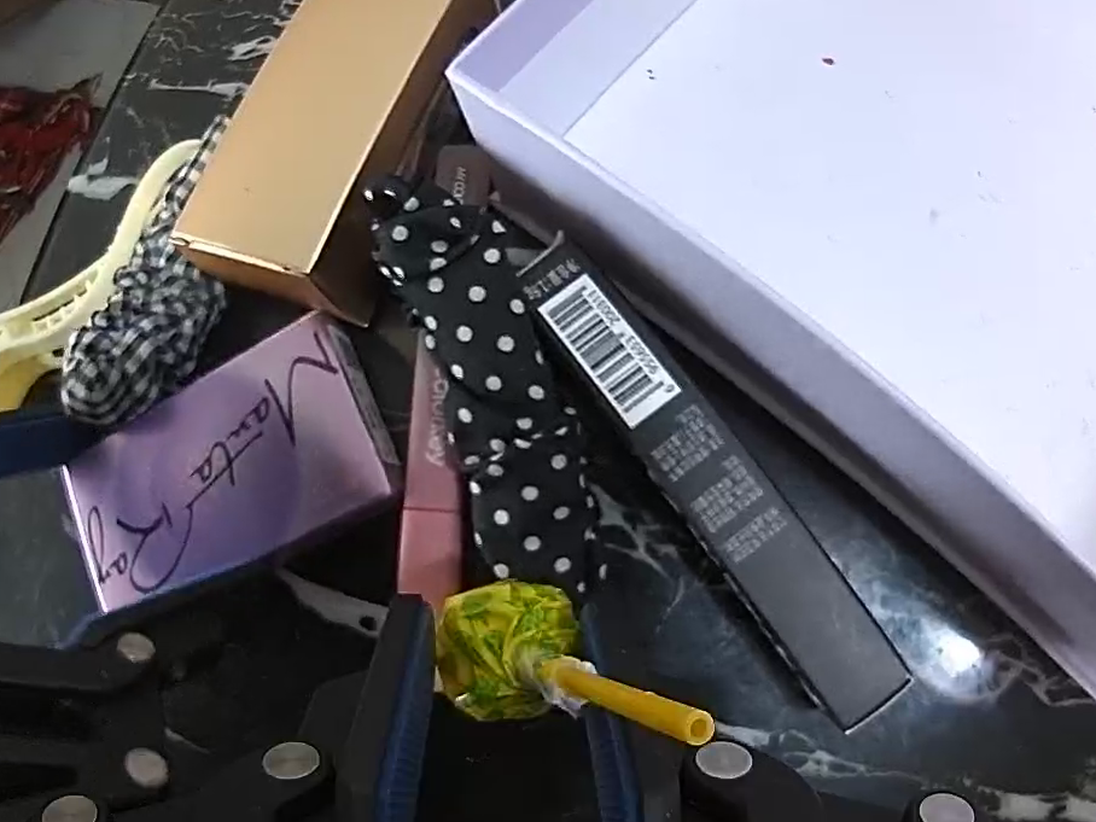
Query: To set a cup down right next to the long black barcode box near (713, 482), which side of the image should it go on, right or left?
Result: Right
Query: Someone facing the camera is told to glance toward the purple box near (270, 449). With 12 o'clock straight ahead, should they glance nearer 3 o'clock or 9 o'clock?
Result: 3 o'clock
Query: If this photo were flipped left to right, which half would the part of the long black barcode box near (713, 482) appear in, left or right?
Result: Left
Query: Which way should the camera pan to push the purple box near (270, 449) further from the centre of the view, left or right?
Result: Right
